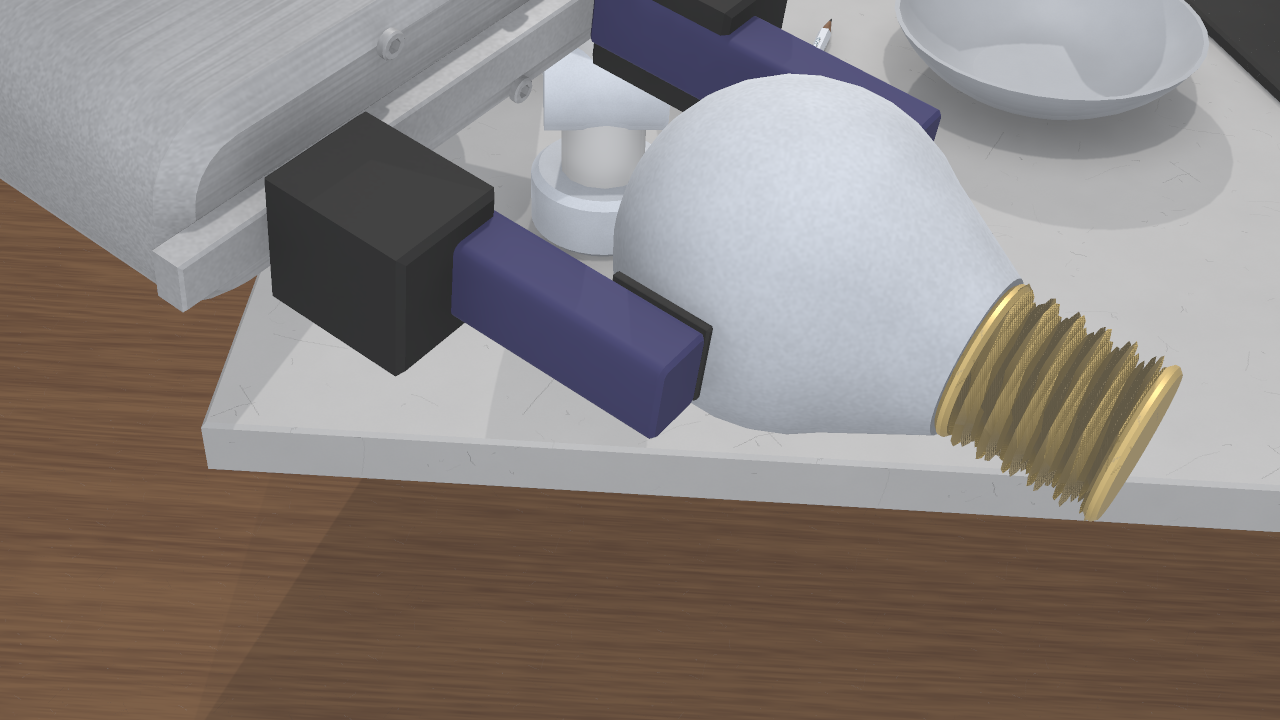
(1) Compute the depth of the point at (x=233, y=532) in camera coordinates.
Solution: 183.5 centimeters
(2) what is distance of the bulb @ (x=872, y=290) to the camera
Solution: 23.1 centimeters
(3) So how far away from us is the bowl @ (x=1057, y=51) in this picture?
Solution: 106.7 centimeters
(4) What is the depth value of the point at (x=665, y=515)?
Solution: 187.7 centimeters
